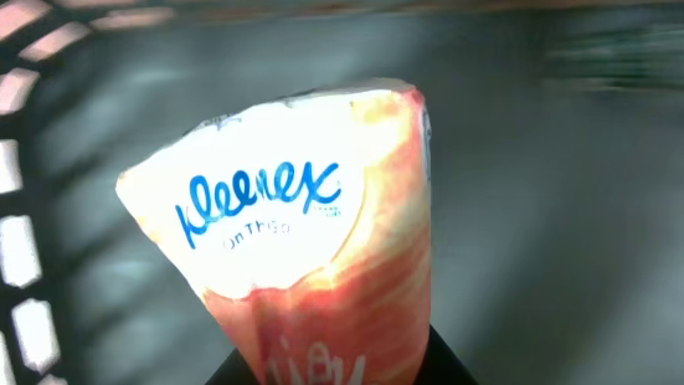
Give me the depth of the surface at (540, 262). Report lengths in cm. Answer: Somewhere near 20.1 centimeters.
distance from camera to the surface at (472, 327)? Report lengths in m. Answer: Roughly 0.202 meters from the viewpoint.
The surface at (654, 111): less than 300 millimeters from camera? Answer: Yes
